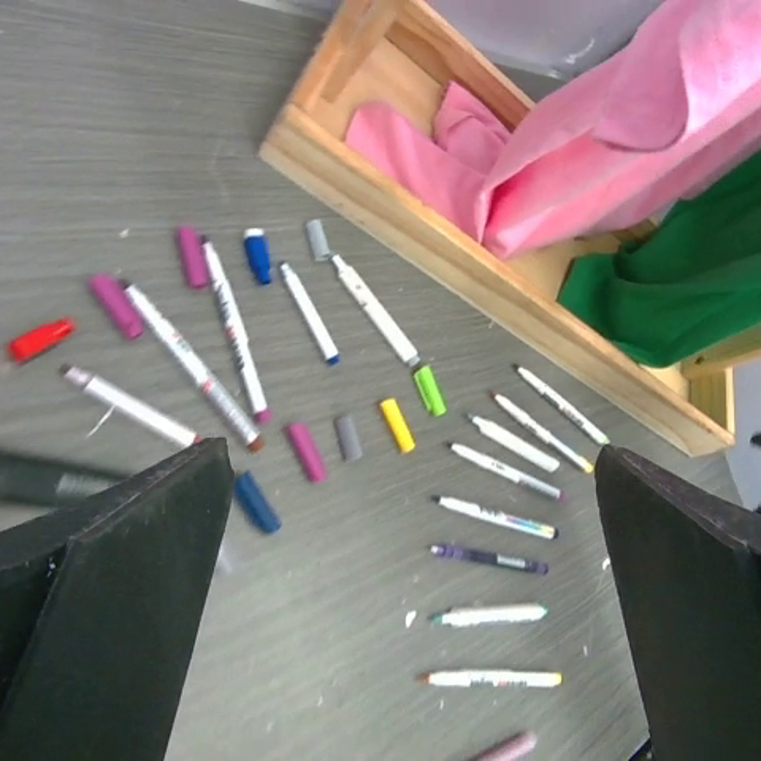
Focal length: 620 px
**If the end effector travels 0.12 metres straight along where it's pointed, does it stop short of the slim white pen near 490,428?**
Yes.

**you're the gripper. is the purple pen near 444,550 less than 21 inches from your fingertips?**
Yes.

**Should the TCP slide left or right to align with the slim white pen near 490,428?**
right

